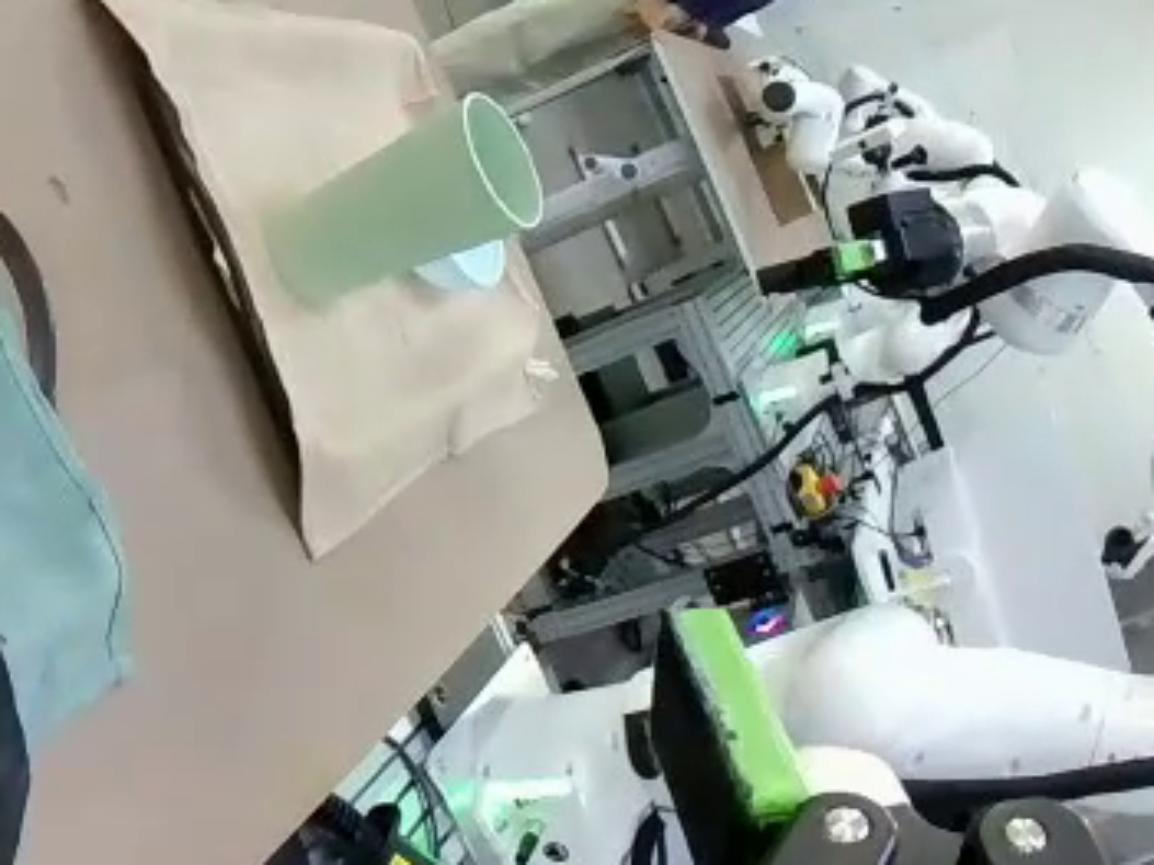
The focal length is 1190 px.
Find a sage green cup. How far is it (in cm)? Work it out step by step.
Location: (448, 185)
Edges: (277, 271), (524, 147)
Size in the image = sqrt((524 - 277)**2 + (271 - 147)**2) = 276 px
Real size ~ 17.5 cm
Depth = focal length * real size / size in the image = 1190 * 17.5 / 276 = 75.5 cm
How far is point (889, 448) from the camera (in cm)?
272.7
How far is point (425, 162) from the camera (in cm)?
69.3
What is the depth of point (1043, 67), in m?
4.121
